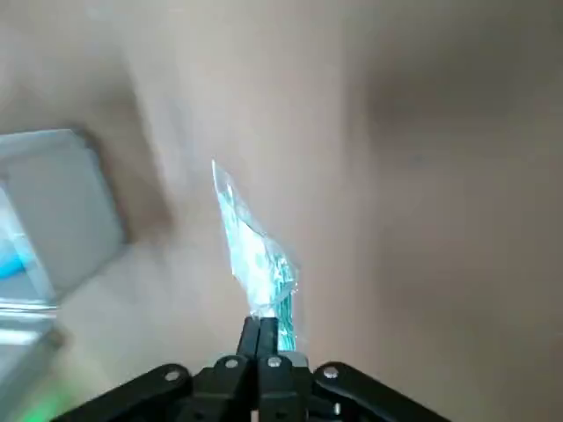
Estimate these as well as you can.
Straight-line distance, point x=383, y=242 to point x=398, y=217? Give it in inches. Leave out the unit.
1.3
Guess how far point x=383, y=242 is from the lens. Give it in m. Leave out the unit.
0.356
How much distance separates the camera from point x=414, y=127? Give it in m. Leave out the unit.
0.300
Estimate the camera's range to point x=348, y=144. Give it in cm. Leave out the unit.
32.1
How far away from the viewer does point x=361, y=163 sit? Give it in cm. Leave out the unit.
32.6
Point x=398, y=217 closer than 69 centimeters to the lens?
yes
